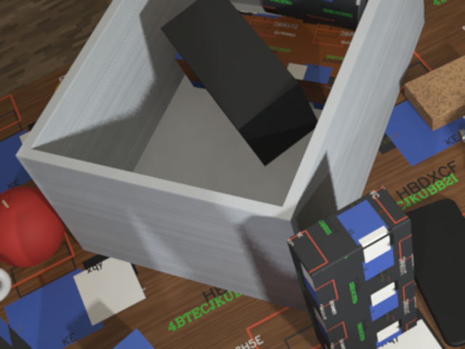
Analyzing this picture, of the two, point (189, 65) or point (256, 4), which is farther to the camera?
point (256, 4)

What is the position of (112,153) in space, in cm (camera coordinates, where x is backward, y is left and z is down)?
(-84.6, 12.5, -2.2)

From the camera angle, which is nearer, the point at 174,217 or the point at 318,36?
the point at 174,217

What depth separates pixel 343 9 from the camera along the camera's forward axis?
79.3cm

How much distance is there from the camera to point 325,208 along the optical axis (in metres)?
0.703

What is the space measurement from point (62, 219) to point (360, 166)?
0.297m

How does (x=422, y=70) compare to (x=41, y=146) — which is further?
(x=422, y=70)

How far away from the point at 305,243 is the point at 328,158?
4.54 inches

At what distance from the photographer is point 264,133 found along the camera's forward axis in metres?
0.760

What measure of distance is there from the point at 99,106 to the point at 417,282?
35.0 cm

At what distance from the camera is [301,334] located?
74.6 centimetres

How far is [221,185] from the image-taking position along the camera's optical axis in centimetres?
85.7

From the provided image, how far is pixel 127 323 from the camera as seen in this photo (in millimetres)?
789

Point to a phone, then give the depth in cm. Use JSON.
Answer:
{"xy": [441, 265], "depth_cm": 74.6}

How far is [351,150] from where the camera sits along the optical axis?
743mm

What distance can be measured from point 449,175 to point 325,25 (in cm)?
20.1

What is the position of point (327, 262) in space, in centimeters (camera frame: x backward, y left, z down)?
(-57.4, -6.7, 6.3)

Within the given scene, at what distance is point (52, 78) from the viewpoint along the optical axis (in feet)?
3.305
